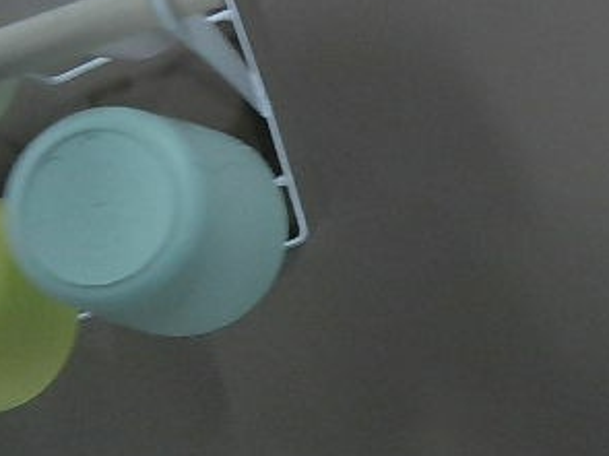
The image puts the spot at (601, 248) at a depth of 16 in.
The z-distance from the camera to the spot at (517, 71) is 16 in.
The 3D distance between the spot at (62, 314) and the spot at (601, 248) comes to 9 in.
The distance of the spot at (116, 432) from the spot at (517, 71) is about 9 in.
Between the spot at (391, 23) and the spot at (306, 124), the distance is 2 in.
